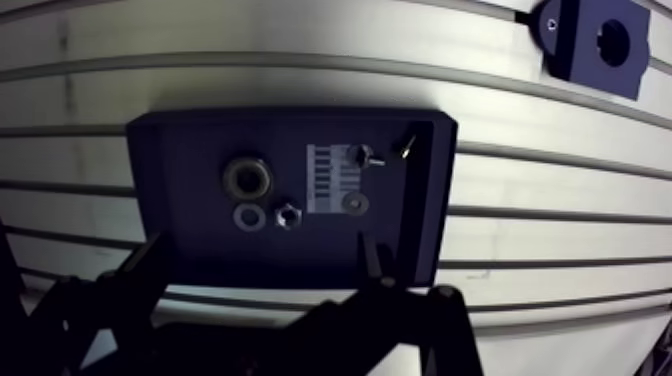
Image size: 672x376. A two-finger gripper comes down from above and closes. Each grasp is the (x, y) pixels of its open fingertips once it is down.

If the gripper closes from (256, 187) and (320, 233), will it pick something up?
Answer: No

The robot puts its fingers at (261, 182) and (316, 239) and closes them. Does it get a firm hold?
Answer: No

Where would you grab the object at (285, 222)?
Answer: [[280, 245], [300, 174]]

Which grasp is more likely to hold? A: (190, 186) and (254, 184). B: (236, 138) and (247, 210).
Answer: B

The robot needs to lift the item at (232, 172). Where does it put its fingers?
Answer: [[249, 136], [250, 209]]

